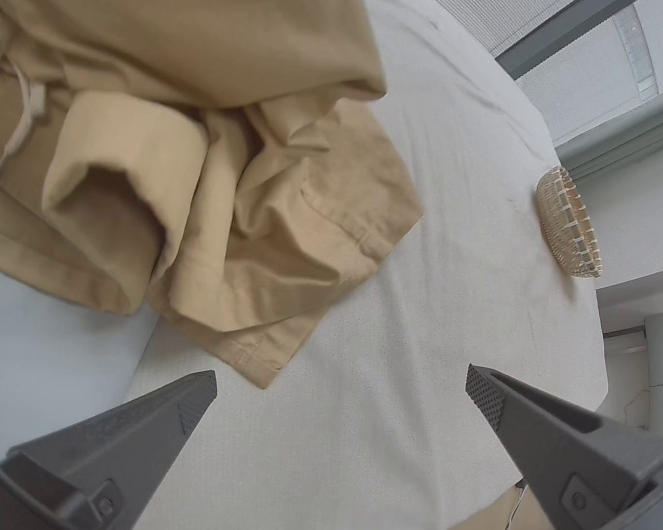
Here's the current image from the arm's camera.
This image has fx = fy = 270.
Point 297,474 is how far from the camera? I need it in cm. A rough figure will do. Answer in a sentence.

The depth of point 297,474 is 15 centimeters.

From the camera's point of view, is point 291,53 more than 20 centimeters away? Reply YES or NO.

NO

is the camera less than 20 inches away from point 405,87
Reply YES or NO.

YES

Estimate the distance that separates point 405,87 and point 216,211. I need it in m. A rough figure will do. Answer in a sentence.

The direct distance between point 405,87 and point 216,211 works out to 0.35 meters.

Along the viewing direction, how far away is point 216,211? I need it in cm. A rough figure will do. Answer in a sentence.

Point 216,211 appears at a camera distance of 11 centimeters.

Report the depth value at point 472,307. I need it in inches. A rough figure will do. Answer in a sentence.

The distance between the lens and point 472,307 is 11 inches.

